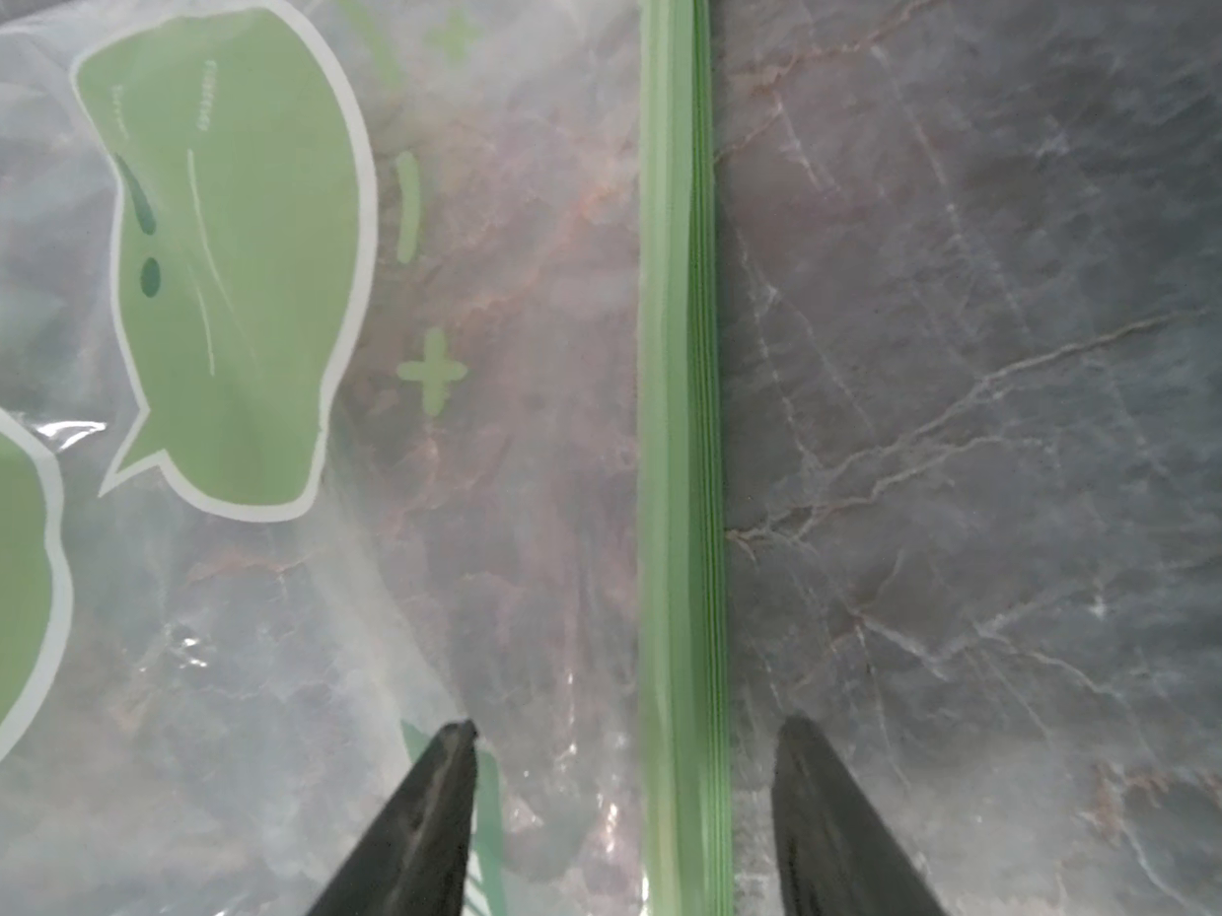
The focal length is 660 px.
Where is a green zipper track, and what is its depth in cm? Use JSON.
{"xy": [681, 439], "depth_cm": 11.6}
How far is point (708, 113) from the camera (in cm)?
12.1
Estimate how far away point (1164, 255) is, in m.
0.099
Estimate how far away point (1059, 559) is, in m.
0.102
